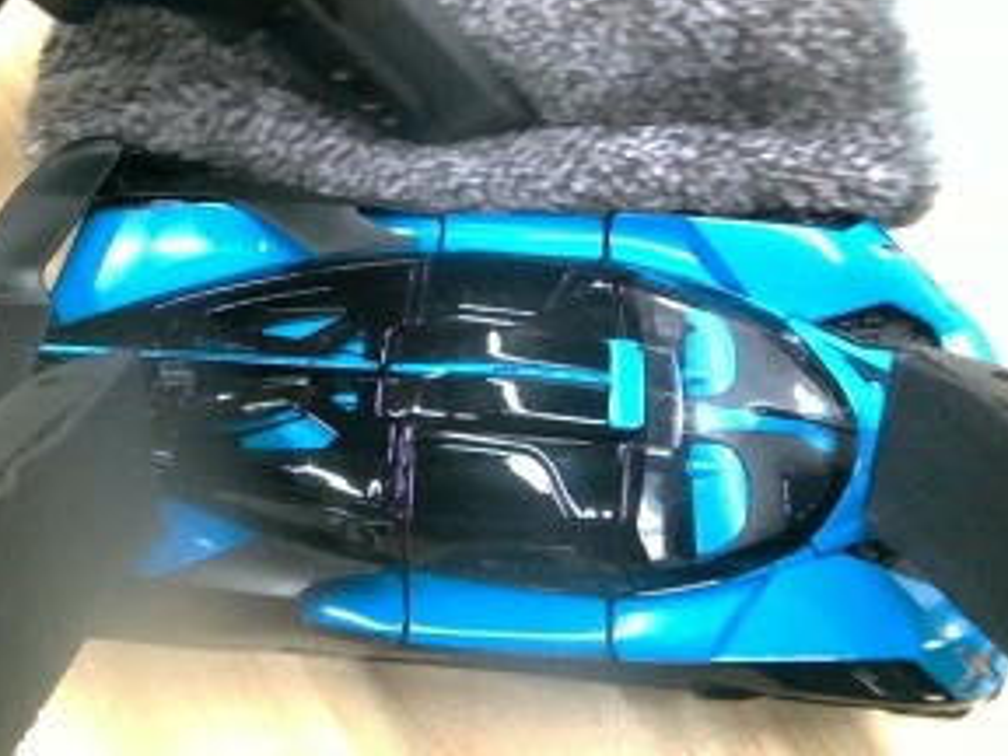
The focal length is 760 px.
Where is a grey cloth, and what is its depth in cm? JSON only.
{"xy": [694, 36], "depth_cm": 10.5}
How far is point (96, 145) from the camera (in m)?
0.113
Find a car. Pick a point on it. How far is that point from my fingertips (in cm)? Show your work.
Where the fingertips would meet: pixel (503, 379), depth ≈ 11.2 cm
Car: pixel (519, 418), depth ≈ 9.0 cm
Ahead = object depth - fingertip depth = 9.0 - 11.2 = -2.2 cm
Right of the fingertips ≈ 0.0 cm
Down from the fingertips ≈ 0.3 cm
Distance = sqrt(ahead^2 + right^2 + down^2) = sqrt((-2.2)^2 + 0.0^2 + 0.3^2) = 2.2 cm
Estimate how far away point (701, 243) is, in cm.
11.0
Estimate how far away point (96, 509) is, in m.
0.070
